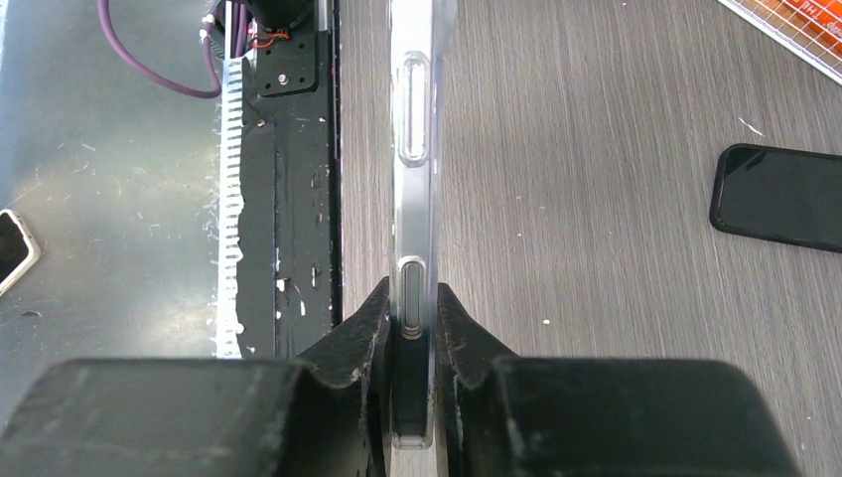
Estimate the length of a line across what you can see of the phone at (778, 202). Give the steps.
Physical size ≈ 7.7 cm
Edge pixels: (774, 240), (786, 149)
Size in pixels = √((786 − 774)² + (240 − 149)²) = 92 px
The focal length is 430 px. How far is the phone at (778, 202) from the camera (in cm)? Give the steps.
Depth = focal length × physical size ÷ size in pixels = 430 × 7.7 ÷ 92 = 36.0 cm
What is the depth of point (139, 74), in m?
0.513
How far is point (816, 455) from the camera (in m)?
0.323
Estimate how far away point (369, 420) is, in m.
0.072
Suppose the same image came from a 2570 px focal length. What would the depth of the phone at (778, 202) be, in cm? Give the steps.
Depth = focal length × physical size ÷ size in pixels = 2570 × 7.7 ÷ 92 = 215.1 cm
